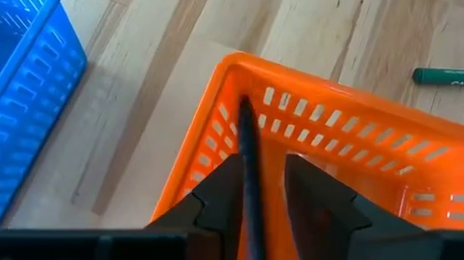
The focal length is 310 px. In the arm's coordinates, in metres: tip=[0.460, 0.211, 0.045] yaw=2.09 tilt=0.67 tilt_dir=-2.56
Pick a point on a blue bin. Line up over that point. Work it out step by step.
Blue bin: pixel (11, 85)
Where the gripper would land: (268, 173)
Gap right in the image ≈ -0.103 m
Gap up in the image ≈ 0.035 m
Image right, in the arm's axes = (cos(yaw), sin(yaw)) = (cos(2.09), sin(2.09)) = (-0.496, 0.868)
Image up, in the arm's axes = (-sin(yaw), cos(yaw)) = (-0.868, -0.496)
Move = gap right × image right + gap up × image up = -0.103 × (-0.496, 0.868) + 0.035 × (-0.868, -0.496) = (0.021, -0.107) m
New position = tip + move = (0.460, 0.211) + (0.021, -0.107) = (0.481, 0.104) m
Distance to move = √(0.021² + (-0.107)²) = 0.109 m
Lined up to begin with (within 0.02 m)? 0.109 ≥ 0.02, so no
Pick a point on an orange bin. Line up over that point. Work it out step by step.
Orange bin: pixel (442, 172)
Where the gripper would land: (268, 173)
Gap right in the image ≈ 0.074 m
Gap up in the image ≈ 0.002 m
Image right, in the arm's axes = (cos(yaw), sin(yaw)) = (cos(2.09), sin(2.09)) = (-0.496, 0.868)
Image up, in the arm's axes = (-sin(yaw), cos(yaw)) = (-0.868, -0.496)
Move = gap right × image right + gap up × image up = 0.074 × (-0.496, 0.868) + 0.002 × (-0.868, -0.496) = (-0.038, 0.063) m
New position = tip + move = (0.460, 0.211) + (-0.038, 0.063) = (0.422, 0.274) m
Distance to move = √((-0.038)² + 0.063²) = 0.074 m
Lined up to begin with (within 0.02 m)? 0.074 ≥ 0.02, so no
